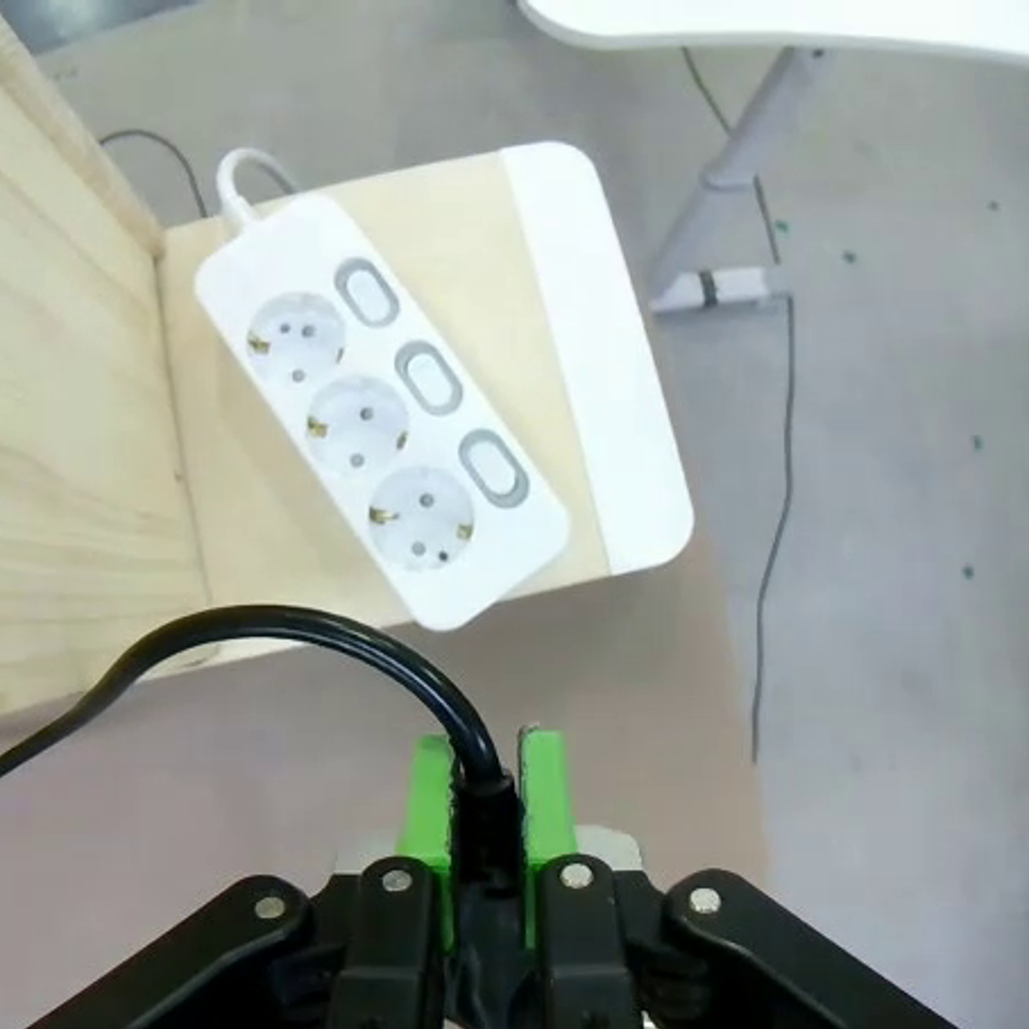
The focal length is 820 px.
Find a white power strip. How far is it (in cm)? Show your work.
Location: (424, 470)
Edge pixels: (287, 432), (433, 328)
Apparent size = √((433 - 287)² + (432 - 328)²) = 179 px
Actual size ≈ 6.8 cm
Depth = focal length × actual size / apparent size = 820 × 6.8 / 179 = 31.2 cm
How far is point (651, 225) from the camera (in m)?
1.37
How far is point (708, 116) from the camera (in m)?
1.39
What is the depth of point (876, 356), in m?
1.37
